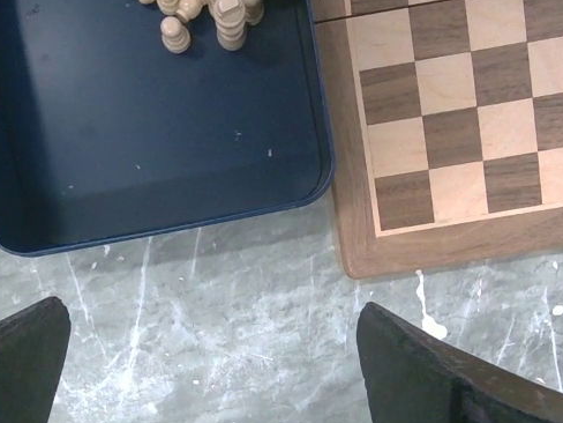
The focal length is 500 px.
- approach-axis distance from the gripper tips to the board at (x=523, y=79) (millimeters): 163
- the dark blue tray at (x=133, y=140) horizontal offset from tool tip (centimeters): left: 5.5
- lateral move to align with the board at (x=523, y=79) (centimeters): right: 16.5
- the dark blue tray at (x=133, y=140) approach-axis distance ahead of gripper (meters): 0.161
